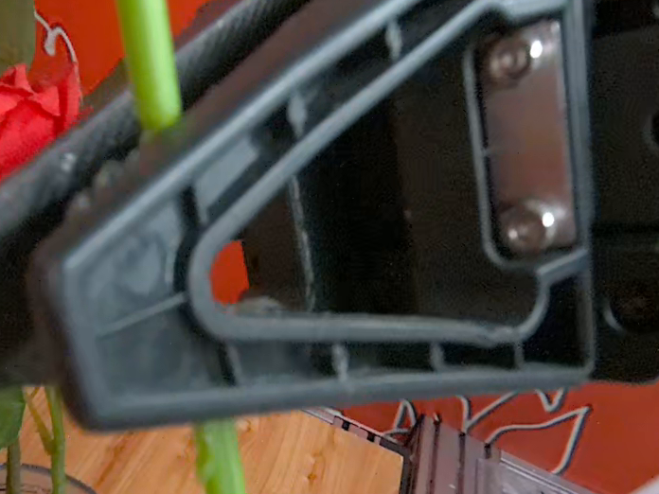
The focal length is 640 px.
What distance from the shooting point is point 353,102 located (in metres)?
0.071

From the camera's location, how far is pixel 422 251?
9.7cm

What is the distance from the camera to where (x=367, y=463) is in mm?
645

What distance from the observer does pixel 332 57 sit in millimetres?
68

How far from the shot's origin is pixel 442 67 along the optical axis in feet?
0.295

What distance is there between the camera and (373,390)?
0.251ft

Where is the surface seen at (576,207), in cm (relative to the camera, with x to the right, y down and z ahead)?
(3.3, -0.5, 9.5)

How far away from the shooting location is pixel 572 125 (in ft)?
0.303

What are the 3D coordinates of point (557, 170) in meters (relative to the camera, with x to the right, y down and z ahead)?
(0.030, -0.010, 0.094)

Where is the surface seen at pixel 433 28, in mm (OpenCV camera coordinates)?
(11, -24, 79)

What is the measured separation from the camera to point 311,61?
6.7 centimetres

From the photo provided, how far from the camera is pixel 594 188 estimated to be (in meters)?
0.106
